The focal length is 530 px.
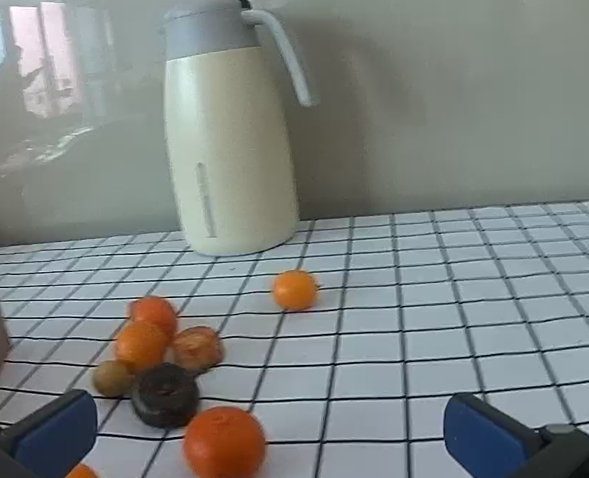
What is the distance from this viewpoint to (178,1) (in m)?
0.624

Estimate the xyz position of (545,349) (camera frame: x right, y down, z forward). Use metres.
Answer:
(0.169, 0.072, 0.328)

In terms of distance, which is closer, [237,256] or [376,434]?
[376,434]

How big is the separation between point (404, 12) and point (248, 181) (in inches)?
11.04

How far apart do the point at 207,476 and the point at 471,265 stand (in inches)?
12.65

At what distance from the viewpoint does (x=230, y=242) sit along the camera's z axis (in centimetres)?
56.0

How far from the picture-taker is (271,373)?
1.152 ft

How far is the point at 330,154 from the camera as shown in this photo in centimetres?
66.0

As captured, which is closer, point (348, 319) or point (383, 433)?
point (383, 433)

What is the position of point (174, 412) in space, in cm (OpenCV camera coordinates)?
(-6.9, 10.1, 29.6)

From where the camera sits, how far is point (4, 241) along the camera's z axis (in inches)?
30.49

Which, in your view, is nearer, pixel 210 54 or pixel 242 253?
pixel 210 54

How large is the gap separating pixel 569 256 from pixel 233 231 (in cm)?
33.7

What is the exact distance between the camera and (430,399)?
301 millimetres

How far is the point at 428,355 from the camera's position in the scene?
0.346m

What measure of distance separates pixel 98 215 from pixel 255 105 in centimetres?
32.8

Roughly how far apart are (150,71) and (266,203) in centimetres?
25.9

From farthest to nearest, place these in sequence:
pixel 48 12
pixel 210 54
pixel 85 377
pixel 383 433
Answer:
1. pixel 48 12
2. pixel 210 54
3. pixel 85 377
4. pixel 383 433

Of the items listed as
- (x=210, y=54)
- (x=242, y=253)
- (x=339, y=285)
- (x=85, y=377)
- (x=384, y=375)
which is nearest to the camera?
(x=384, y=375)

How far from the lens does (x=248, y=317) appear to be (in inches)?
17.08

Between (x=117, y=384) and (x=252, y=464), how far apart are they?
132mm

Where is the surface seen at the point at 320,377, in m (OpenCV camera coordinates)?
(0.017, 0.089, 0.339)

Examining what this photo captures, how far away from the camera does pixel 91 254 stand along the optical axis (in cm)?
64.3
